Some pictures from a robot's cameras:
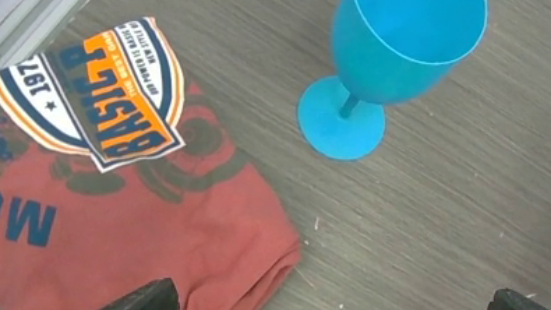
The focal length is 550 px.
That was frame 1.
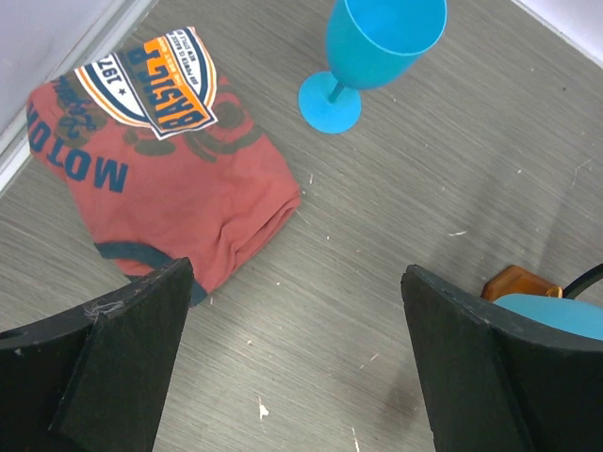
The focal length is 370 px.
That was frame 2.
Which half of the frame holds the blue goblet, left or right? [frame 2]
right

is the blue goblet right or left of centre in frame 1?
right

